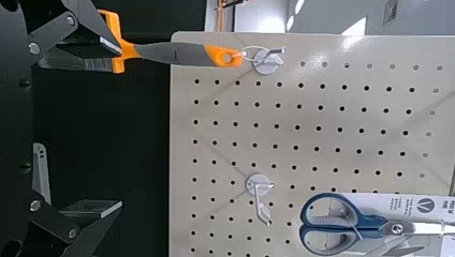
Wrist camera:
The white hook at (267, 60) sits 31 centimeters from the camera.
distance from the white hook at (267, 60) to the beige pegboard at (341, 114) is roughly 13 centimeters
